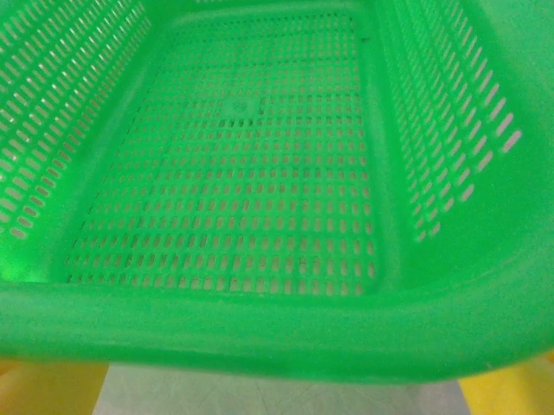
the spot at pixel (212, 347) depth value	6 centimeters
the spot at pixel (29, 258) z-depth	19 centimeters
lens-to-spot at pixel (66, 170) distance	21 centimeters
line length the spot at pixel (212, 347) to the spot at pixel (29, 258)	18 centimeters
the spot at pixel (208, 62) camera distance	29 centimeters
